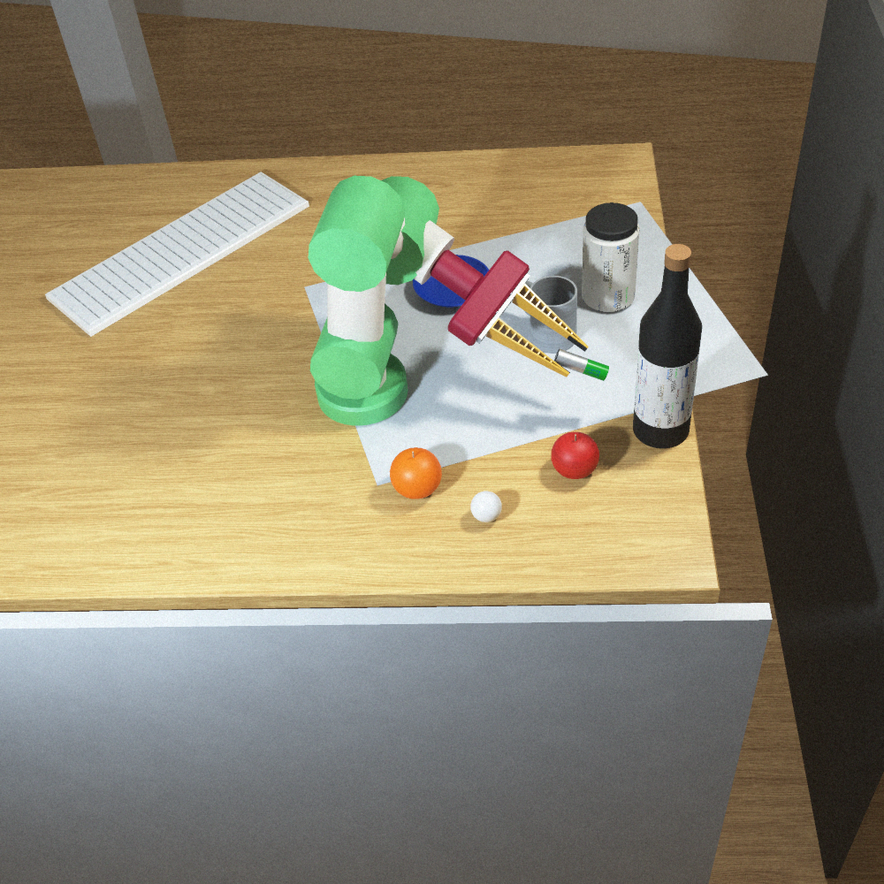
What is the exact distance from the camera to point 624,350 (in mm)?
1709

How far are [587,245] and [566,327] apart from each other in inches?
7.58

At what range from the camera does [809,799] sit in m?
2.11

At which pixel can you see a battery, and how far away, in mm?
[582,364], 1546 mm

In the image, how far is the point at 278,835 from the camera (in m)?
1.58

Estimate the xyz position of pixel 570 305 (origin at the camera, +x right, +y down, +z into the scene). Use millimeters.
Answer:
(180, -191, 1659)

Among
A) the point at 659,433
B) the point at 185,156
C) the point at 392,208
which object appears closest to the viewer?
the point at 392,208

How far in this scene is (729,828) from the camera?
2.08m

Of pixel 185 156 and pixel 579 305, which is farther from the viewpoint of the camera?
pixel 185 156

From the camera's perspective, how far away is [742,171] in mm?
3370

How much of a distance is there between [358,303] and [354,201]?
13.6 cm

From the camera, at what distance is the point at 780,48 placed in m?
3.72

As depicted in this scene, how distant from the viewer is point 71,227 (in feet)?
6.58

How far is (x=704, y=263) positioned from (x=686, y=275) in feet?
5.85

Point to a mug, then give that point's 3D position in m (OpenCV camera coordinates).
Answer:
(563,307), at (0.170, -0.188, 1.653)

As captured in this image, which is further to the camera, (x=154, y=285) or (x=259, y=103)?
(x=259, y=103)

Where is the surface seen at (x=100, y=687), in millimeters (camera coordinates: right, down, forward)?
(-376, 270, 1304)

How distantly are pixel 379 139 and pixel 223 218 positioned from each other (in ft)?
5.72

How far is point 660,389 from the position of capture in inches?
58.99
